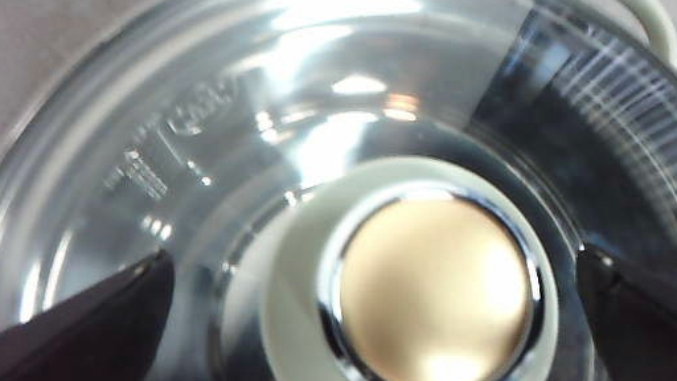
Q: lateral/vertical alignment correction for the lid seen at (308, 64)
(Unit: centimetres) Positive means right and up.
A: (-2.4, 2.3)
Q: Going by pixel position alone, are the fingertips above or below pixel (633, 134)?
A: below
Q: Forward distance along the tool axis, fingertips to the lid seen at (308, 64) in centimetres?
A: 10.0
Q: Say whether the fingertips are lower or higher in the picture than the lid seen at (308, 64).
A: lower
